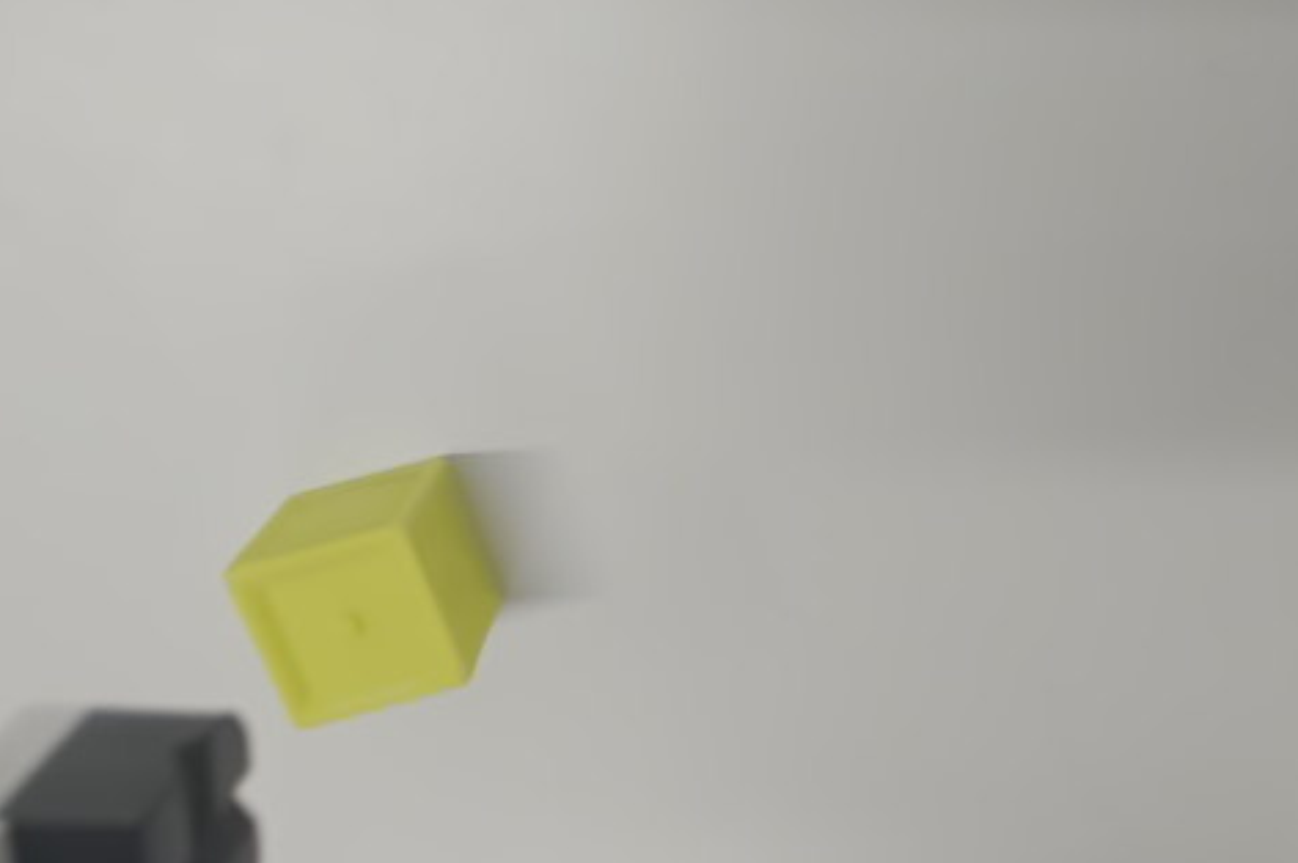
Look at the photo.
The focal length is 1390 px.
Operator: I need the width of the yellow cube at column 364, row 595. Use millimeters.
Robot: approx. 74 mm
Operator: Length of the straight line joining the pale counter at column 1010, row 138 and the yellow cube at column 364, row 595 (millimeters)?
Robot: approx. 232 mm
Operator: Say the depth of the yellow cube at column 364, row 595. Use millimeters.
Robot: approx. 405 mm
